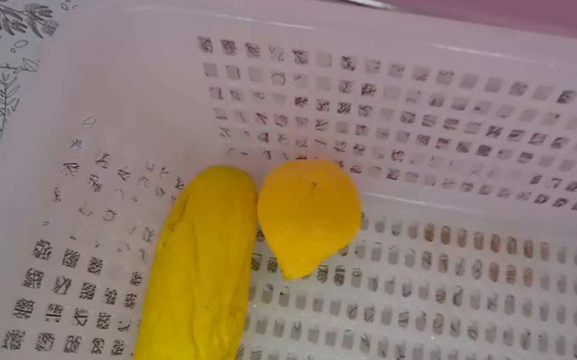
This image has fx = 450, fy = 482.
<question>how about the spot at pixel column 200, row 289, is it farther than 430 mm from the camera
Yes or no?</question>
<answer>No</answer>
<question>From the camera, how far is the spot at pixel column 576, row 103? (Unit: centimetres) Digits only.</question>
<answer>18.5</answer>
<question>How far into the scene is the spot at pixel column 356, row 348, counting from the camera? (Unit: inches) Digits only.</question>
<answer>9.4</answer>
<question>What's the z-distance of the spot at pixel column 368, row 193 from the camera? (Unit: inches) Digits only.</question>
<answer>10.4</answer>
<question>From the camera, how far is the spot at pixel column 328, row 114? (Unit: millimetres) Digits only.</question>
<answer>227</answer>
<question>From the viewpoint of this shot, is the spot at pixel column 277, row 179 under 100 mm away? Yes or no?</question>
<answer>No</answer>
